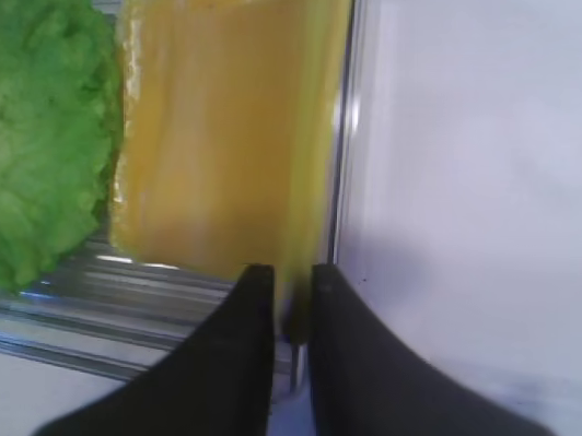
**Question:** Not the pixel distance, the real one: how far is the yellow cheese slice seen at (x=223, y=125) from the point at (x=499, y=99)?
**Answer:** ~9.0 cm

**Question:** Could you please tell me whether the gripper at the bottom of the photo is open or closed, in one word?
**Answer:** Closed

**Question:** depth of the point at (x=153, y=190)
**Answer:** ~17.3 cm

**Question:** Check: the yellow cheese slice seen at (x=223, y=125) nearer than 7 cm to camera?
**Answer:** no

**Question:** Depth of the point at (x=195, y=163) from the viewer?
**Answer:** ~16.5 cm

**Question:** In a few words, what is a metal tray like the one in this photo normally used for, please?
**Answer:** Holding items

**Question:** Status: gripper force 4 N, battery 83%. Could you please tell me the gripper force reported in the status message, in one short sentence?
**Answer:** The reported gripper force is 4 N.

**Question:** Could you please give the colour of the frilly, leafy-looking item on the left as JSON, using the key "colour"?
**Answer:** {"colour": "green"}

